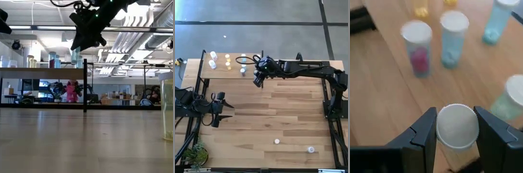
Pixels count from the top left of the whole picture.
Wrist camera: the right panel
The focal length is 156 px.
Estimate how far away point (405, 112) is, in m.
0.316
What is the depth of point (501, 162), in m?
0.065
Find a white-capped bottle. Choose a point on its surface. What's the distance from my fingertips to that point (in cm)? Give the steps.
Where the fingertips would meet: at (456, 112), depth: about 10.9 cm
White-capped bottle: at (457, 126), depth: about 9.1 cm
Forward = object depth - fingertip depth = 9.1 - 10.9 = -1.8 cm
Right of the fingertips: about -0.1 cm
Down from the fingertips: about 0.5 cm
Straight-line distance = sqrt(forward^2 + right^2 + down^2) = sqrt((-1.8)^2 + (-0.1)^2 + 0.5^2) = 1.9 cm
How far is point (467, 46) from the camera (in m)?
0.212
